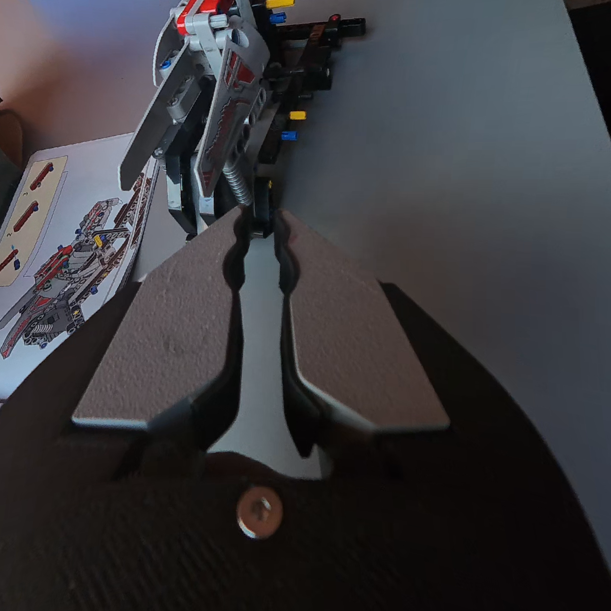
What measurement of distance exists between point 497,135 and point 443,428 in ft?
0.607

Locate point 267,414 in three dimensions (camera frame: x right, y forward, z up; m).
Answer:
(-0.019, 0.179, -0.047)

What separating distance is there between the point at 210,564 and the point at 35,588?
0.020 m

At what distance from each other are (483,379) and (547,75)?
0.209 m

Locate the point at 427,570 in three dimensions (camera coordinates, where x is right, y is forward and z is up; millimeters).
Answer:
(14, 52, -30)

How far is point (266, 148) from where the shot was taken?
0.625 ft

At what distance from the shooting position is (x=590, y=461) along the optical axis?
0.503 ft

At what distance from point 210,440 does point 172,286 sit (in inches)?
1.43

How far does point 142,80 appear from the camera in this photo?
0.279m

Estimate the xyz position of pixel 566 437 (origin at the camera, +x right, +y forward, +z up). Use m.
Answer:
(0.091, 0.156, -0.045)

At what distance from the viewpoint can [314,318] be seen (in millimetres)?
87

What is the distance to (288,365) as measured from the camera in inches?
3.04

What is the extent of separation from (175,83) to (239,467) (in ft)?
0.566

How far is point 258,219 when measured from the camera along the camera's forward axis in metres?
0.197

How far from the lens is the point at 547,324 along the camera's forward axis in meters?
0.169

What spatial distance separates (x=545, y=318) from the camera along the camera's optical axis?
16.9cm

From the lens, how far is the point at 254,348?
0.622ft

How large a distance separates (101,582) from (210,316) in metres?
0.048
